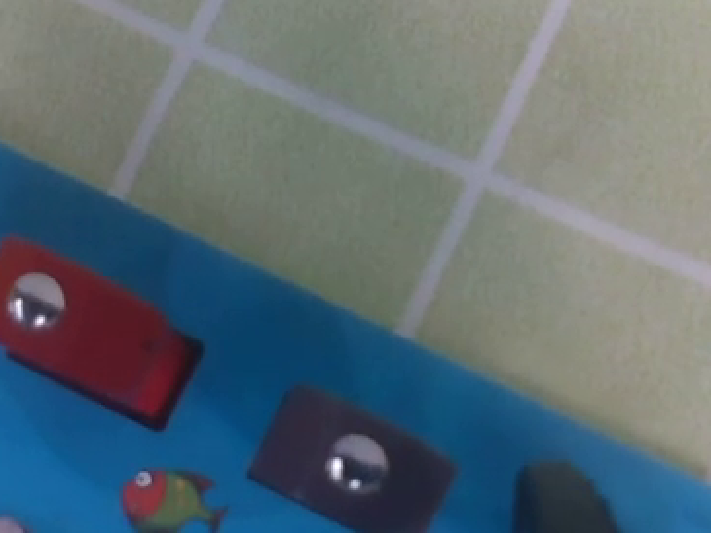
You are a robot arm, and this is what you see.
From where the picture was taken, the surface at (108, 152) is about 7 in away.
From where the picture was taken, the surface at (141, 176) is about 7 in away.
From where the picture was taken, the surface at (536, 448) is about 7 in away.
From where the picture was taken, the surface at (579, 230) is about 7 in away.
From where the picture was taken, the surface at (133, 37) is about 7 in away.
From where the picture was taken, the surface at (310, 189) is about 7 in away.
